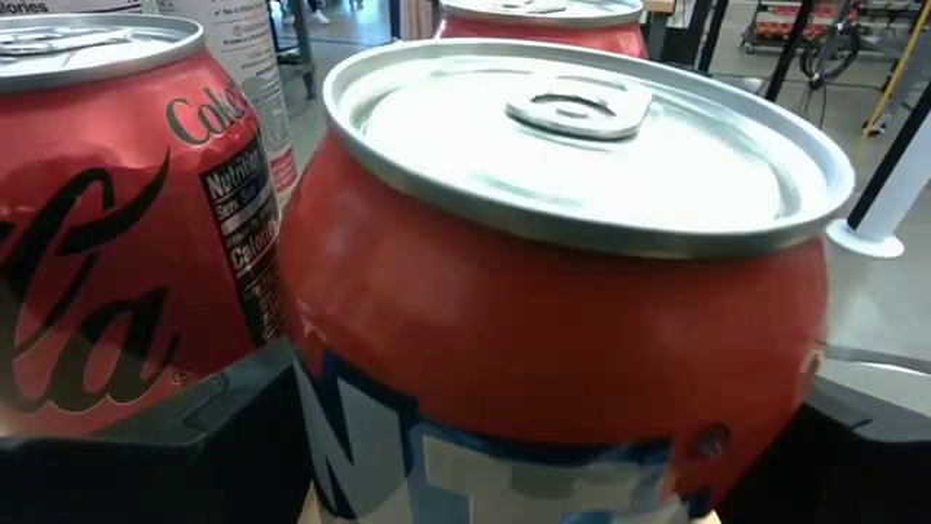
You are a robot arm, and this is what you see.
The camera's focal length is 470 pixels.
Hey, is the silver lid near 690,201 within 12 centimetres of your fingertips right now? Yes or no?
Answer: Yes
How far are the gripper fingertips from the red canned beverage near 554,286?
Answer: 64 millimetres
